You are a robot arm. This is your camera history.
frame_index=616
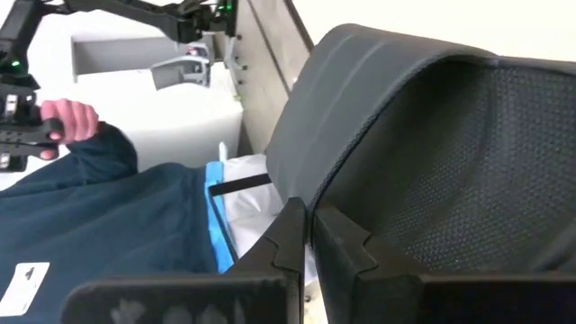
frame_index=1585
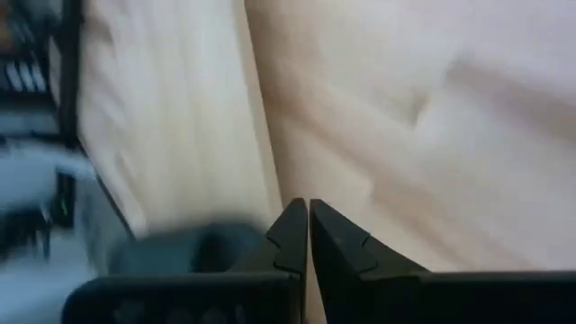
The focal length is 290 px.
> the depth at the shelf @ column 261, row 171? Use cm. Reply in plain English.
That's 19.5 centimetres.
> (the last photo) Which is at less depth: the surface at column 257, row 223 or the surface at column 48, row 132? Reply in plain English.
The surface at column 257, row 223 is nearer the lens.
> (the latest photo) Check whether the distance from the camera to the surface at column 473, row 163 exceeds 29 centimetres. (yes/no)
No.
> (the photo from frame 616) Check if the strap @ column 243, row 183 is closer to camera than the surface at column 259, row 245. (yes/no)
No.
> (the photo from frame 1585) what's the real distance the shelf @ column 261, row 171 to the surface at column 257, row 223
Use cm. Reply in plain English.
I get 3.6 centimetres.
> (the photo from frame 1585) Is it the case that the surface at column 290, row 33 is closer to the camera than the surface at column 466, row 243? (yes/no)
No.
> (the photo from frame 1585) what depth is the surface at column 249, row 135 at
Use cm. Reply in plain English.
Close to 19.9 centimetres.
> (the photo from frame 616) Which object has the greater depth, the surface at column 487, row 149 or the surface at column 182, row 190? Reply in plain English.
It's the surface at column 182, row 190.
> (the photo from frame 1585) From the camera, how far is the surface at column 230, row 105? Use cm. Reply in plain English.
Its depth is about 20.8 centimetres.
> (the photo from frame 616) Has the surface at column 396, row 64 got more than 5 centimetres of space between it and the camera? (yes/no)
Yes.
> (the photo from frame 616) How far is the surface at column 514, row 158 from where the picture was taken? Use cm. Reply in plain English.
It's roughly 11.2 centimetres from the lens.
